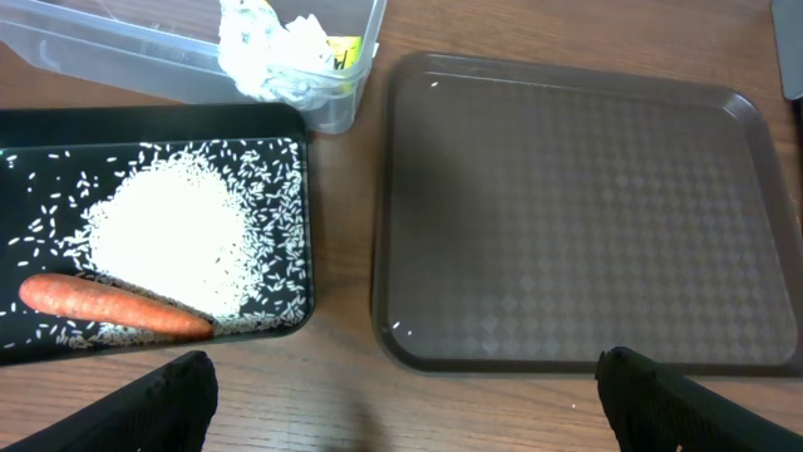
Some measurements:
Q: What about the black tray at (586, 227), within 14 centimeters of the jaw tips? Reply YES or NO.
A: NO
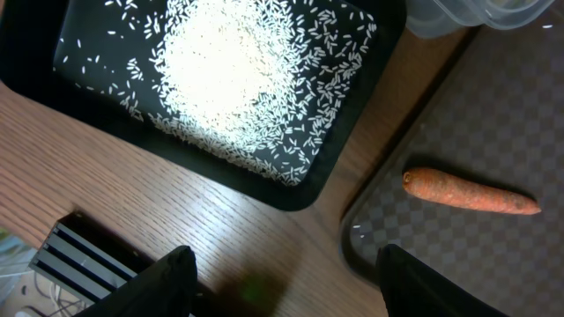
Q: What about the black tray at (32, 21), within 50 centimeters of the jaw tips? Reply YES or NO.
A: YES
